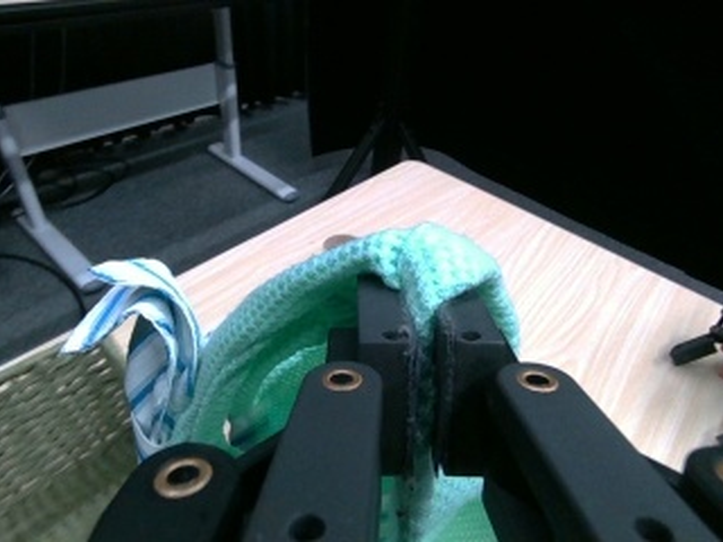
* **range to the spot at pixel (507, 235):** 637mm
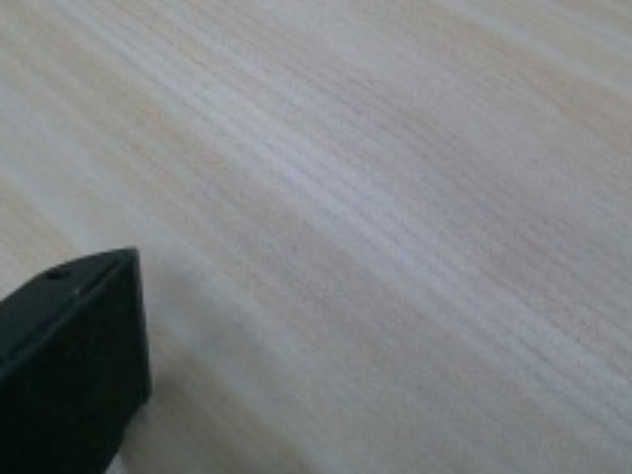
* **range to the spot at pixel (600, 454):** 89mm
